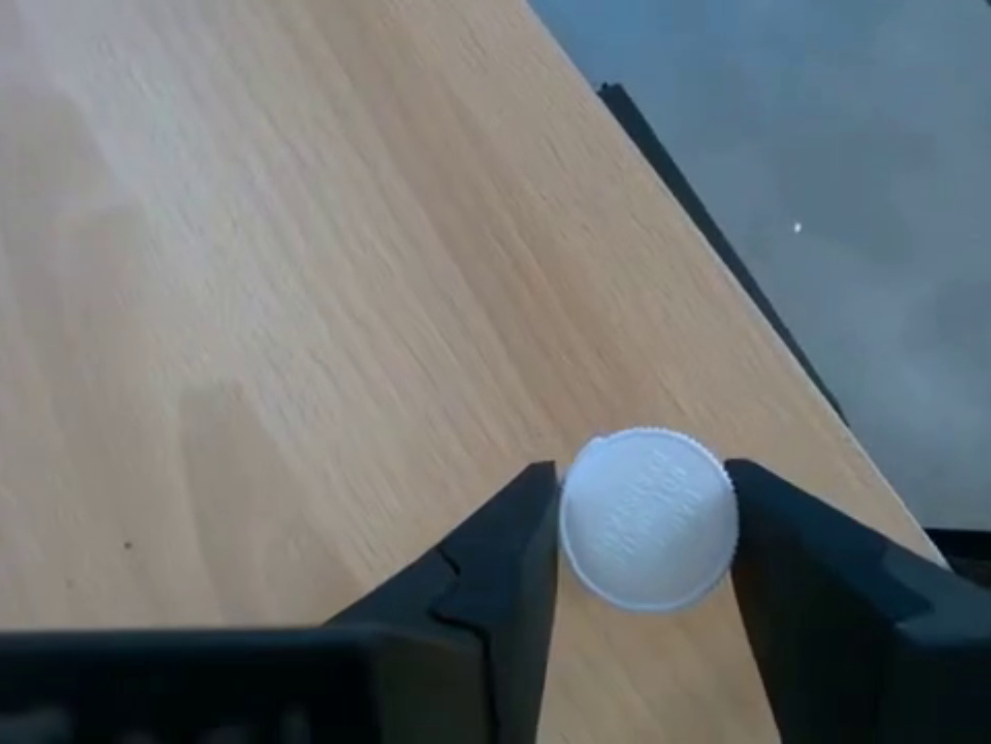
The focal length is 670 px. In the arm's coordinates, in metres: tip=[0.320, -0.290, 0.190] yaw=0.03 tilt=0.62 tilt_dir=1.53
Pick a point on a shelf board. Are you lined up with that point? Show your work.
Shelf board: at (224, 246)
Where the gripper would land if lowered vertically: (652, 485)
Gap right in the image ≈ -0.098 m
Gap up in the image ≈ 0.061 m
Image right, in the arm's axes = (cos(yaw), sin(yaw)) = (cos(0.03), sin(0.03)) = (1.000, 0.030)
Image up, in the arm's axes = (-sin(yaw), cos(yaw)) = (-0.030, 1.000)
Move = gap right × image right + gap up × image up = -0.098 × (1.000, 0.030) + 0.061 × (-0.030, 1.000) = (-0.100, 0.058) m
Target = tip + move = (0.320, -0.290) + (-0.100, 0.058) = (0.220, -0.232) m
Length of the move = √((-0.100)² + 0.058²) = 0.116 m
Lined up (within 0.02 m)? 0.116 ≥ 0.02, so no
